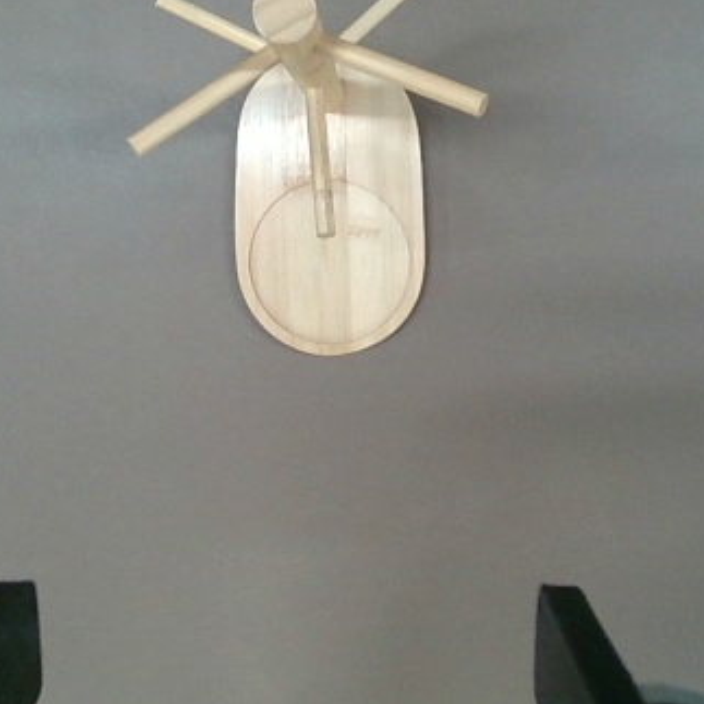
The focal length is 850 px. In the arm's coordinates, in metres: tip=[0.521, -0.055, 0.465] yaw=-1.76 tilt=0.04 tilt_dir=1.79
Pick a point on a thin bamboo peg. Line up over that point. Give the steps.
Thin bamboo peg: at (229, 83)
Going straight down, the gripper lands at: (352, 335)
Error right in the image ≈ -0.045 m
Error up in the image ≈ 0.142 m
Image right, in the arm's axes = (cos(yaw), sin(yaw)) = (cos(-1.76), sin(-1.76)) = (-0.188, -0.982)
Image up, in the arm's axes = (-sin(yaw), cos(yaw)) = (0.982, -0.188)
Move = error right × image right + error up × image up = -0.045 × (-0.188, -0.982) + 0.142 × (0.982, -0.188) = (0.148, 0.017) m
New position = tip + move = (0.521, -0.055) + (0.148, 0.017) = (0.669, -0.038) m
Length of the move = √(0.148² + 0.017²) = 0.149 m
Lined up before the move (within 0.02 m)? 0.149 ≥ 0.02, so no
